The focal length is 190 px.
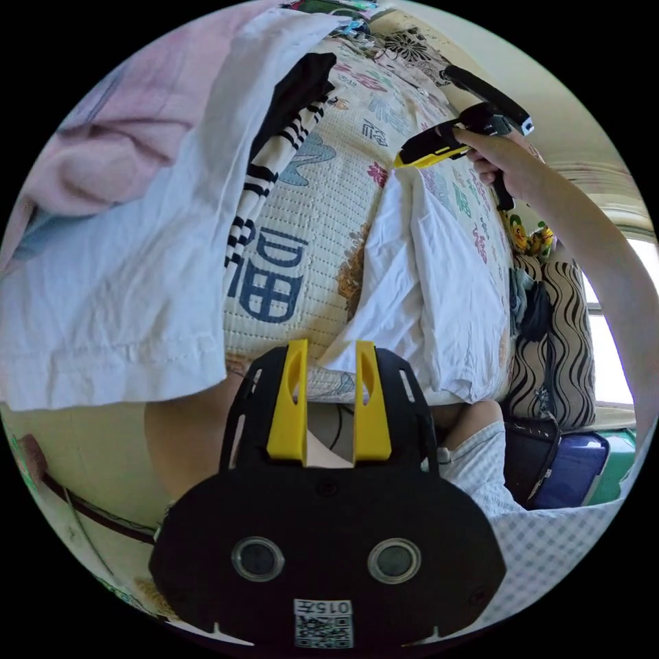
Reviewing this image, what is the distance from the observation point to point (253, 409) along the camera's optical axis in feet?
0.245

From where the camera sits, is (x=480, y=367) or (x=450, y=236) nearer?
(x=450, y=236)

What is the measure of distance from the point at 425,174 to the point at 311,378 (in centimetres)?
51.2

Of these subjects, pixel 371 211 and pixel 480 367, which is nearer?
pixel 371 211

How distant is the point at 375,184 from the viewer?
0.245 m

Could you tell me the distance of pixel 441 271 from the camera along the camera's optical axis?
0.303 meters

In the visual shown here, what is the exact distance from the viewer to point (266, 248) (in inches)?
6.78

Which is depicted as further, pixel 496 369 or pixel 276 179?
pixel 496 369

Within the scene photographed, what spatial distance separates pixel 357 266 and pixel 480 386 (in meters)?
0.555

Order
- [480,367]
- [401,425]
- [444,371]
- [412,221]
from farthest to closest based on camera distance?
[480,367] → [444,371] → [412,221] → [401,425]

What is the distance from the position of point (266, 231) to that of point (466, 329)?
1.473 ft

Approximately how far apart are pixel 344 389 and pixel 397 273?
0.563ft

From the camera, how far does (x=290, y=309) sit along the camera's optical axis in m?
0.187

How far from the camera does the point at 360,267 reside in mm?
233

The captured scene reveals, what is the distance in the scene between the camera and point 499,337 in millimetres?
565

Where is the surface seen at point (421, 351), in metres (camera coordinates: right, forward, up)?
(0.146, 0.296, -0.025)

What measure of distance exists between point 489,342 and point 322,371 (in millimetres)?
573

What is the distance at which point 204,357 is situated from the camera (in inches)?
2.79

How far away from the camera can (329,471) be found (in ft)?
0.165

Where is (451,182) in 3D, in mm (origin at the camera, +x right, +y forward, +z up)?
(363, 408, 469)

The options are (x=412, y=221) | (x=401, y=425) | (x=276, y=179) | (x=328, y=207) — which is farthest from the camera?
(x=412, y=221)

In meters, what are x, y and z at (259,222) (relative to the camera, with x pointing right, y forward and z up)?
(-0.075, 0.169, 0.117)

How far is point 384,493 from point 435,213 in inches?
17.63
